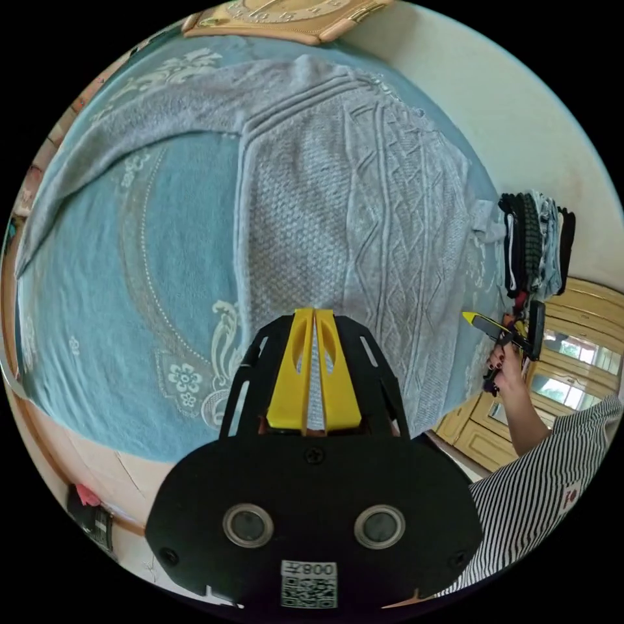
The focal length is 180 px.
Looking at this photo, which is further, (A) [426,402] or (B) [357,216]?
(A) [426,402]

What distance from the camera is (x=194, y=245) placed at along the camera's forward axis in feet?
0.587

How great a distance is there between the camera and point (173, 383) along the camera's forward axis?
203 mm

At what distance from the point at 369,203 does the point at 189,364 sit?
1.167ft

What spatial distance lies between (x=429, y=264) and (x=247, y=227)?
13.95 inches

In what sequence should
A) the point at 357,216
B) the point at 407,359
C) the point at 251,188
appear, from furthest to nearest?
the point at 407,359, the point at 357,216, the point at 251,188

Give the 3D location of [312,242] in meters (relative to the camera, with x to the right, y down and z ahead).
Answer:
(-0.003, -0.097, 0.223)

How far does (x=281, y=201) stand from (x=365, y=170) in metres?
0.163

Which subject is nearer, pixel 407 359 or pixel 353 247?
pixel 353 247

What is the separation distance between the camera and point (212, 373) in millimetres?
225

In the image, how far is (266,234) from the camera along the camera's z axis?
7.77 inches

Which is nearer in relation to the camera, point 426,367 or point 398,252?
point 398,252

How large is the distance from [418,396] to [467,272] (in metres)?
0.417

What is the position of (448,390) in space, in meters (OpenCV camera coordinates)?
(0.490, 0.264, 0.532)

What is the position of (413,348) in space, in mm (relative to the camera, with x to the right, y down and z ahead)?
(215, 67, 362)

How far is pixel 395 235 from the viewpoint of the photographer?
282 millimetres

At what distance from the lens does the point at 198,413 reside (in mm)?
223

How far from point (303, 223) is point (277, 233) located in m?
0.036

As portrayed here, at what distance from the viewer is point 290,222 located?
0.670ft

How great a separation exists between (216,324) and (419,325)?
0.378m

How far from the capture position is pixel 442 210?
327mm

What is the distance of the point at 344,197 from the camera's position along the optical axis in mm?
225

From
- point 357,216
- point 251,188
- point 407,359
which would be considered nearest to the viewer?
point 251,188
